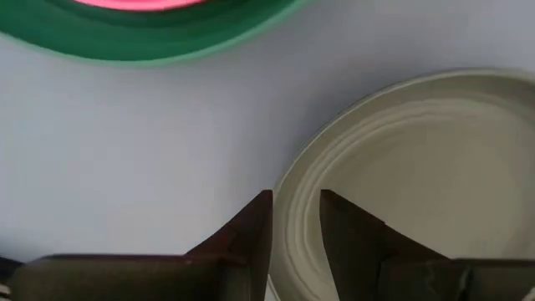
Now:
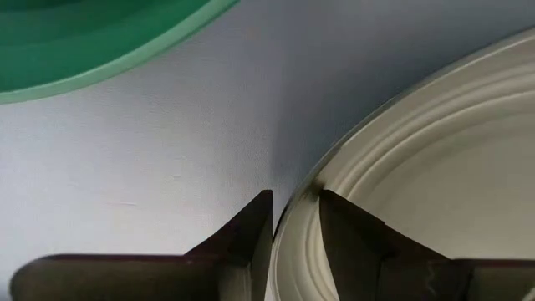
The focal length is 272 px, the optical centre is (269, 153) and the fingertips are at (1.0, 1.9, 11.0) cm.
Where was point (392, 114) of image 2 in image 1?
[348, 119]
